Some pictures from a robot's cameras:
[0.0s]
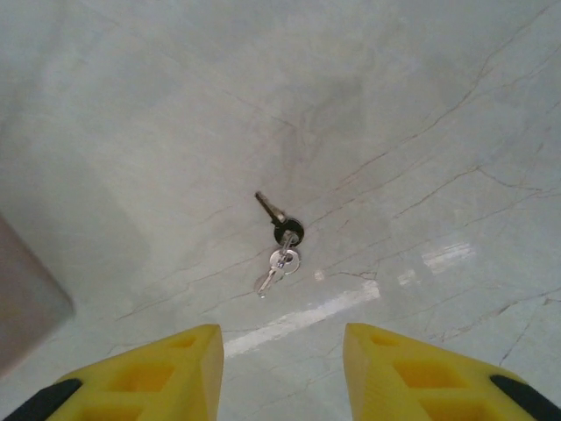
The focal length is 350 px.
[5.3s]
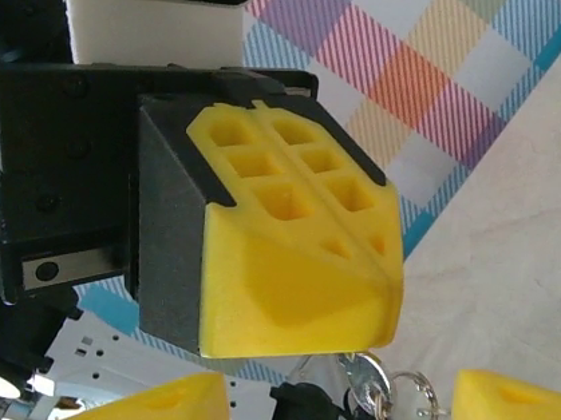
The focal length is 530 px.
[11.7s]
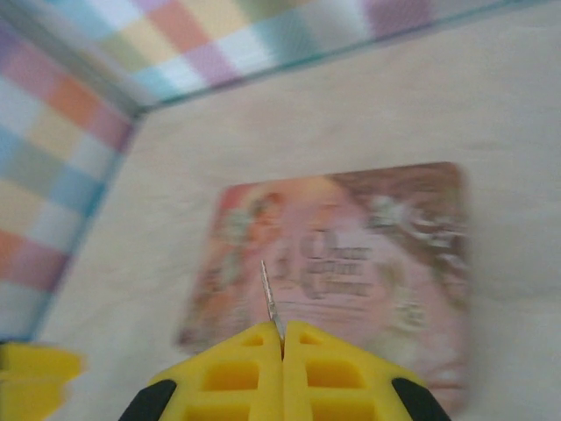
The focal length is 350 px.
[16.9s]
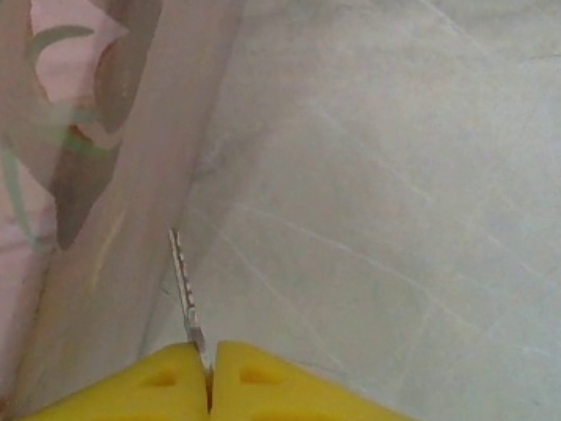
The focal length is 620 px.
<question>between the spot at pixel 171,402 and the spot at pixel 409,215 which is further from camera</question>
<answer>The spot at pixel 409,215</answer>
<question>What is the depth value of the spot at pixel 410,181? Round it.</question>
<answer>6 inches</answer>
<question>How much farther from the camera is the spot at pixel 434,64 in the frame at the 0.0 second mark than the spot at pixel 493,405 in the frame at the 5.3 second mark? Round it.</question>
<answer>2 inches</answer>
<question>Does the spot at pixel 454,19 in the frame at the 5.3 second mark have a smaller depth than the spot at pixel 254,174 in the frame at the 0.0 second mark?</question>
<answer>No</answer>
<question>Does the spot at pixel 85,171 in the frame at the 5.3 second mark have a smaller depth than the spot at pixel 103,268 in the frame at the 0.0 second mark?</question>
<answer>Yes</answer>
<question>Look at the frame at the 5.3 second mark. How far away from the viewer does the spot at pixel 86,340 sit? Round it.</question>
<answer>18 inches</answer>
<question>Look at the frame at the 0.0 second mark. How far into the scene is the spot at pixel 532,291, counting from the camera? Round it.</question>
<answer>6 inches</answer>
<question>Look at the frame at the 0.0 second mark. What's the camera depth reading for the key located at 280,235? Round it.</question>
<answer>6 inches</answer>
